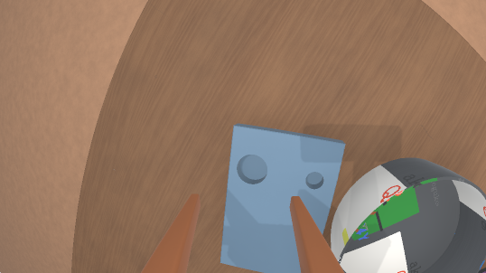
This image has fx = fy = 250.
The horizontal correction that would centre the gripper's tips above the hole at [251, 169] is 1.1 centimetres.
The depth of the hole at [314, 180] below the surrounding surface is 0.9 centimetres.
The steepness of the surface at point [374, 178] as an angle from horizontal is 87 deg.
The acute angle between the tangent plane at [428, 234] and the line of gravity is 90 deg.
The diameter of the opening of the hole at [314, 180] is 1.2 centimetres.
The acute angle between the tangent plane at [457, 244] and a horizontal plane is 87 deg.
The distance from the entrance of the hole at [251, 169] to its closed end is 1.0 centimetres.
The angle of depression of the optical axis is 74 deg.
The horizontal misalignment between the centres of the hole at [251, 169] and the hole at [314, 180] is 4.3 centimetres.
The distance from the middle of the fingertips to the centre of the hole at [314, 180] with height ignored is 4.2 centimetres.
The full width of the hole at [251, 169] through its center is 2.1 centimetres.
